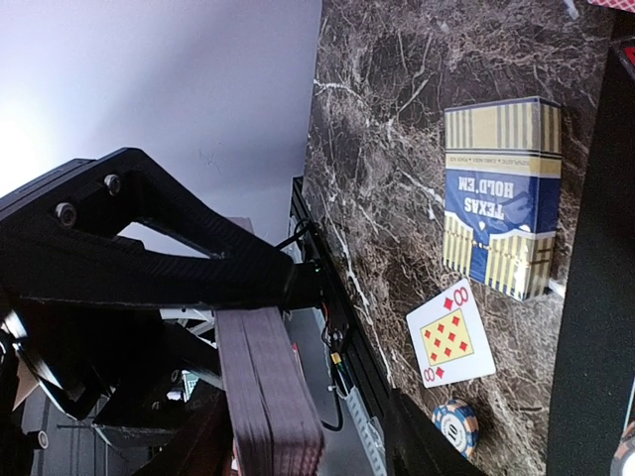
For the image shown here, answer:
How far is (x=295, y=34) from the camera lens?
0.433 meters

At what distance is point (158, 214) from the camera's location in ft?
0.341

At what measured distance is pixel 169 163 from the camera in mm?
513

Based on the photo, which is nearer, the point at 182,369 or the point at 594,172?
the point at 594,172

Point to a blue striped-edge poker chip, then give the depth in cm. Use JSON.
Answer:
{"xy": [454, 425], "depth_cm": 18.1}

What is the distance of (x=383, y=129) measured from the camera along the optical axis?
0.914 ft

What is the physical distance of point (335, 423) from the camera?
460 millimetres

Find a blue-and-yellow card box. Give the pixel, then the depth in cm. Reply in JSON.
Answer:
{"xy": [502, 199], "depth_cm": 13.9}

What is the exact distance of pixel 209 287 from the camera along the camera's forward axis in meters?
0.076

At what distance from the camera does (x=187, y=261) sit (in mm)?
78

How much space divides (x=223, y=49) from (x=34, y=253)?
17.83 inches

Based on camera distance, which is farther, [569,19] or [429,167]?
[429,167]

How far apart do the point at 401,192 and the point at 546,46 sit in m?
0.162

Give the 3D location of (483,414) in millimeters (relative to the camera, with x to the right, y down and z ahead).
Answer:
(111, 111, 176)

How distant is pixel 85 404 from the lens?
11.6 centimetres

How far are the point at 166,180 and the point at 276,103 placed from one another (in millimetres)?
436

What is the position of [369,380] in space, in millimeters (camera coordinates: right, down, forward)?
(67, 155, 347)

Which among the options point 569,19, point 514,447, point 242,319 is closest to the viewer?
point 242,319

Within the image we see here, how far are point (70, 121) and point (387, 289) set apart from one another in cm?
50.5
